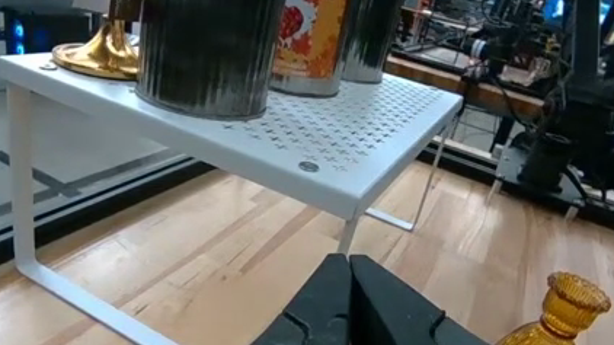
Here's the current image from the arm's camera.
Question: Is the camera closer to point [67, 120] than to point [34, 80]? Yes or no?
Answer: No.

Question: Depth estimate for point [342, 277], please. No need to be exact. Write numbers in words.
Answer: Four inches.

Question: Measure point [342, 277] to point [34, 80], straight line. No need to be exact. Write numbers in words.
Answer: Ten inches.

